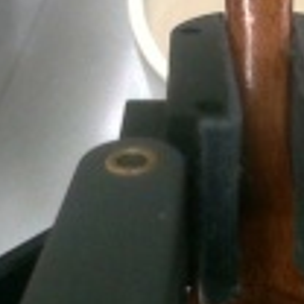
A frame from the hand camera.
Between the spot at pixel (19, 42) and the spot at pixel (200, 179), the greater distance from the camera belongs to the spot at pixel (19, 42).
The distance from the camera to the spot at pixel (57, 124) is 22.1 cm.
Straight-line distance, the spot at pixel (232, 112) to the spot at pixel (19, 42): 15.8 cm.
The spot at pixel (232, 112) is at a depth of 8.7 cm.
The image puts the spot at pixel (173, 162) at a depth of 8.0 cm.
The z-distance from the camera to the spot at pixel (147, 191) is 7.5 cm.
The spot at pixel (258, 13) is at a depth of 9.7 cm.
